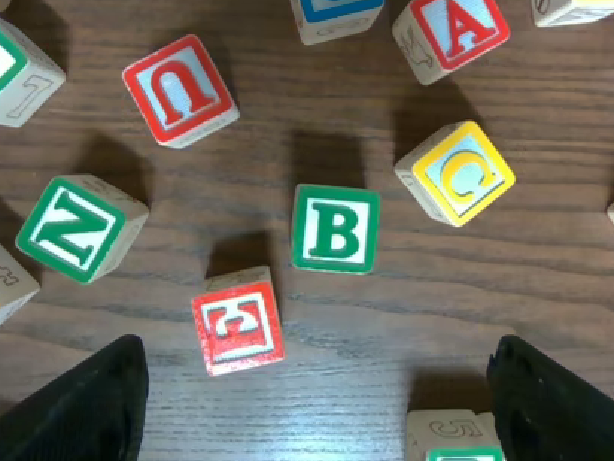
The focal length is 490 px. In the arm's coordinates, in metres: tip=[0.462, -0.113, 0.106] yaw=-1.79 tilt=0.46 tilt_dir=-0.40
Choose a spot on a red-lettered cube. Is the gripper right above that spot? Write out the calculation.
Red-lettered cube: pixel (237, 324)
Spot straight below the gripper: (289, 270)
Gap right in the image ≈ -0.020 m
Gap up in the image ≈ -0.015 m
Image right, in the arm's axes = (cos(yaw), sin(yaw)) = (cos(-1.79), sin(-1.79)) = (-0.217, -0.976)
Image up, in the arm's axes = (-sin(yaw), cos(yaw)) = (0.976, -0.217)
Move = gap right × image right + gap up × image up = -0.020 × (-0.217, -0.976) + (-0.015) × (0.976, -0.217) = (-0.010, 0.023) m
New position = tip + move = (0.462, -0.113) + (-0.010, 0.023) = (0.452, -0.090) m
Distance to move = √((-0.010)² + 0.023²) = 0.025 m
Lined up (within 0.02 m)? 0.025 ≥ 0.02, so no
